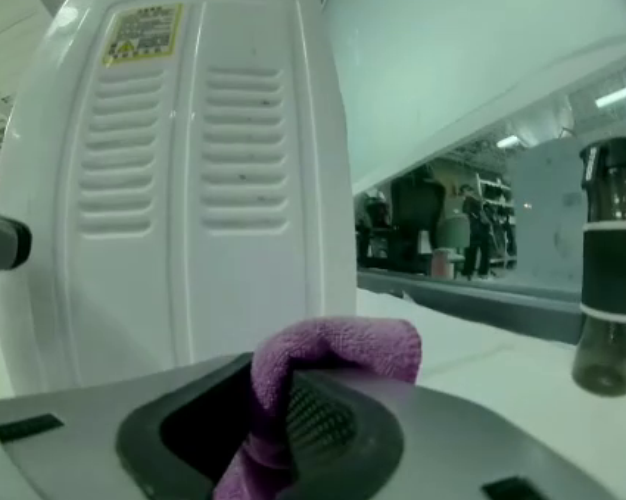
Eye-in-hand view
| the point at (383, 65) depth | 66.3 centimetres |
| distance from camera to the point at (196, 203) | 11.3 centimetres |
| depth to the point at (236, 97) | 12.0 centimetres |
| distance from camera to the point at (343, 271) | 14.0 centimetres |
| 3D dist the point at (383, 65) to the point at (120, 283) | 96.0 centimetres |
| camera-to-point at (308, 374) distance | 8.4 centimetres |
